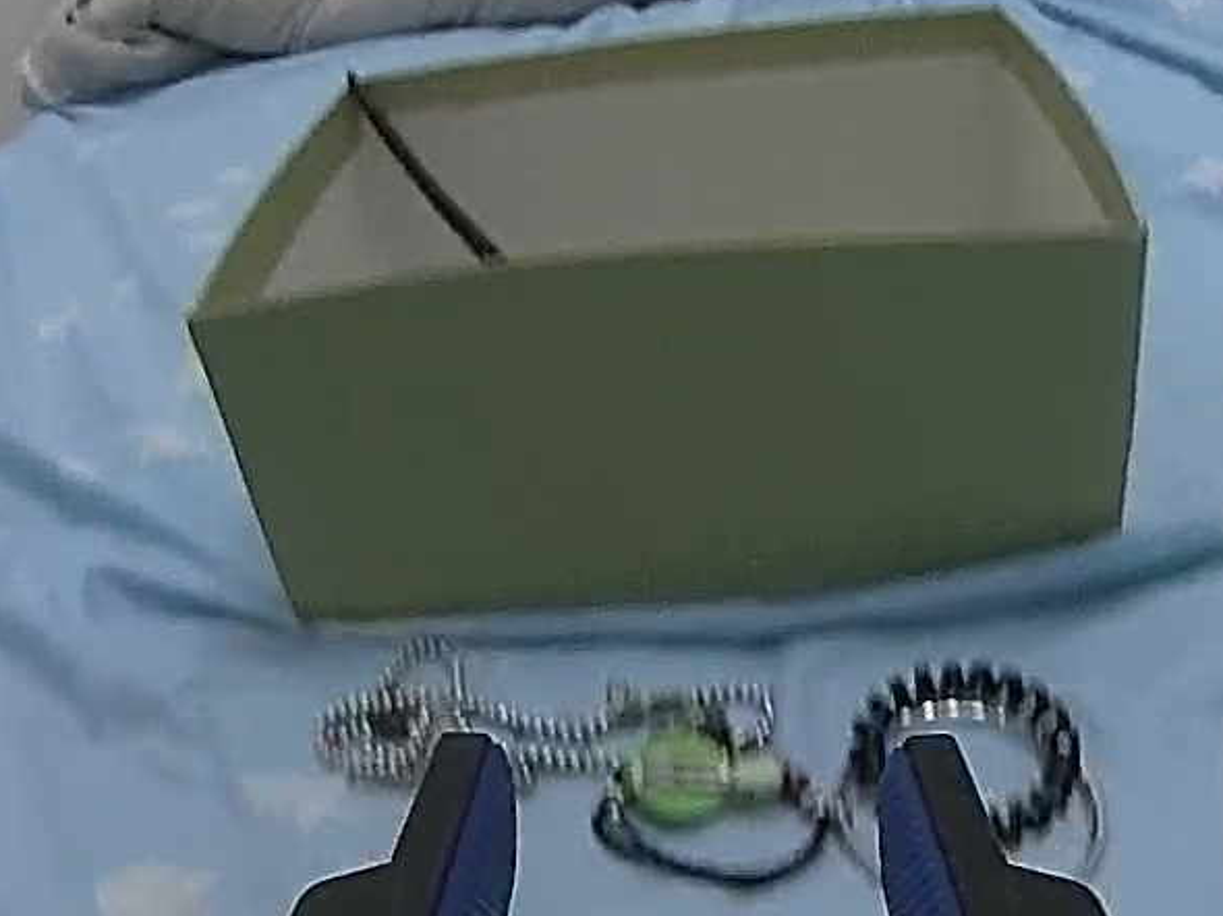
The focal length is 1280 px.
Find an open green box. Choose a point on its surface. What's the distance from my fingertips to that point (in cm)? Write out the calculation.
Where the fingertips would meet: at (692, 793), depth ≈ 12.9 cm
Open green box: at (691, 425), depth ≈ 32.2 cm
Forward = object depth - fingertip depth = 32.2 - 12.9 = 19.3 cm
Right of the fingertips ≈ 0.1 cm
Down from the fingertips ≈ -4.0 cm
Distance = √(forward² + right² + down²) = √(19.3² + 0.1² + (-4.0)²) = 19.7 cm
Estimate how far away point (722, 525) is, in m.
0.337
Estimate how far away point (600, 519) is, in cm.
33.8
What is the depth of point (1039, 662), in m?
0.319
